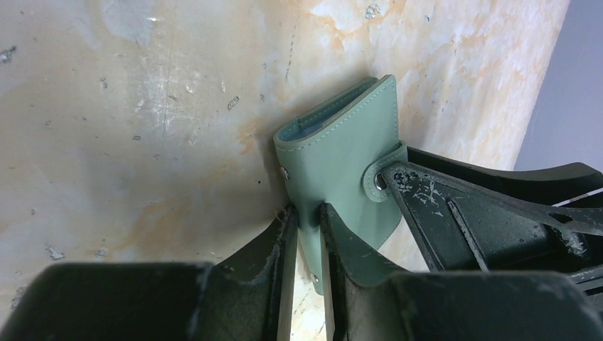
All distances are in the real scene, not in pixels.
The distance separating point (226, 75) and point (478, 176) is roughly 6.2 inches.
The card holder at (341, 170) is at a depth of 5.8 inches.
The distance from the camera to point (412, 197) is 6.3 inches.
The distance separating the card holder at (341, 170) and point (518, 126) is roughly 16.3 inches.
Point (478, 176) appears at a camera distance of 7.2 inches.
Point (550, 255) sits 5.8 inches from the camera.
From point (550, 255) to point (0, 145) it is 8.3 inches.
